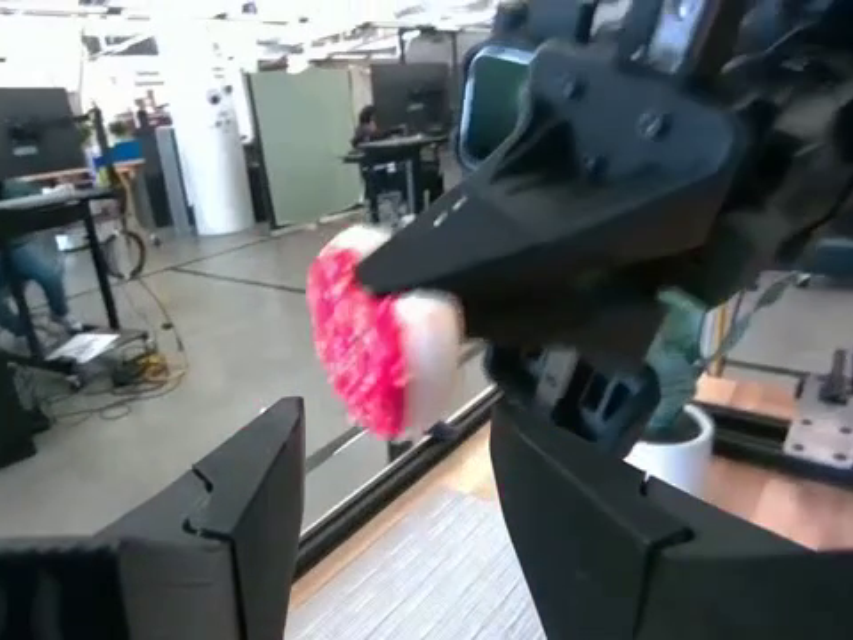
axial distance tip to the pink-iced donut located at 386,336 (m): 0.016
